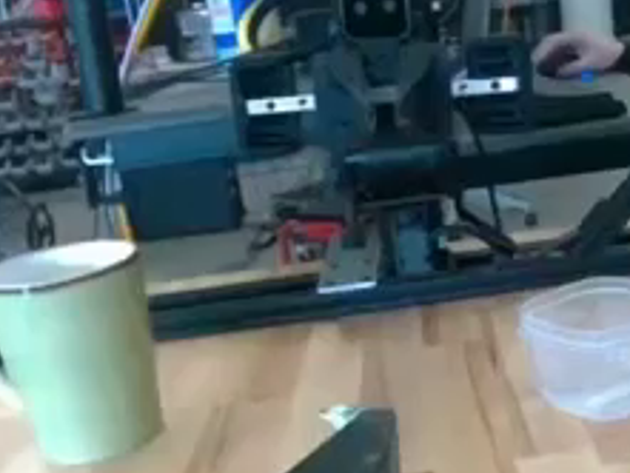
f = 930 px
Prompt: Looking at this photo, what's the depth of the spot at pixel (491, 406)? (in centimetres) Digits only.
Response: 42.4

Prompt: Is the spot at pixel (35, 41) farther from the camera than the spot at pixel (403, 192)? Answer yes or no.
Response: yes

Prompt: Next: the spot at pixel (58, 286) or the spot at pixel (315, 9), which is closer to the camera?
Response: spot at pixel (58, 286)

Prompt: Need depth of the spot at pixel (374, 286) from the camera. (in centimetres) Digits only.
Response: 57.7

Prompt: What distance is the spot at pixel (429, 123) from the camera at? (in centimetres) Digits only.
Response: 57.3

